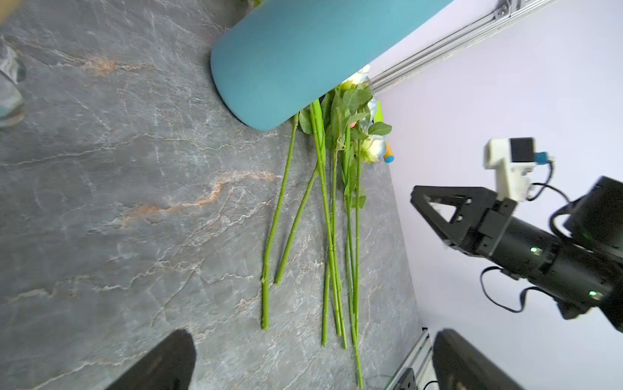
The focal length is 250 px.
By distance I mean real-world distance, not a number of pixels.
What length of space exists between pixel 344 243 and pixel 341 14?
11.84 inches

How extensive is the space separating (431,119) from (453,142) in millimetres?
91

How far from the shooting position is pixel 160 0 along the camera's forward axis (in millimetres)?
229

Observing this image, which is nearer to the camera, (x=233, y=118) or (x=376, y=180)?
(x=233, y=118)

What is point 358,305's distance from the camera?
0.40 metres

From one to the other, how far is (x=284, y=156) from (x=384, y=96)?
620 mm

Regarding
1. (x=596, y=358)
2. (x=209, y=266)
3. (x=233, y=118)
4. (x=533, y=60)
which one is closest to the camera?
(x=209, y=266)

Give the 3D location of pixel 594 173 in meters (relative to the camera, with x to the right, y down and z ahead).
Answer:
(0.610, -0.043, 0.549)

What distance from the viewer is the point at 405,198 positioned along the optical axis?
0.74 m

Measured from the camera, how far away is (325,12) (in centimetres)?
19.5

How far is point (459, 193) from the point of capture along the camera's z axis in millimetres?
291

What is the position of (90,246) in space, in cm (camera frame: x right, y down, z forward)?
(-13.1, 2.9, 14.8)

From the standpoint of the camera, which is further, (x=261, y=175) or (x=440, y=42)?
(x=440, y=42)

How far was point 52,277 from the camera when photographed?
132 millimetres

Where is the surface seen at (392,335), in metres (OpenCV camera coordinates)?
(0.155, 0.252, 0.480)

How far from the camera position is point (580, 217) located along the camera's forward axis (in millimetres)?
246

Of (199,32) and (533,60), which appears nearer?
(199,32)

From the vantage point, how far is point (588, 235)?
241 millimetres

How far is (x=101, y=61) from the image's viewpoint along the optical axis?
6.97 inches

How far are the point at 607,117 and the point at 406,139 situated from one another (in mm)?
412

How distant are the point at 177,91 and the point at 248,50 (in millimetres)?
71

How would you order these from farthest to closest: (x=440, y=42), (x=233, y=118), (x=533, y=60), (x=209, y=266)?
1. (x=440, y=42)
2. (x=533, y=60)
3. (x=233, y=118)
4. (x=209, y=266)

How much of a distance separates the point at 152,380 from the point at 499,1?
3.062 ft
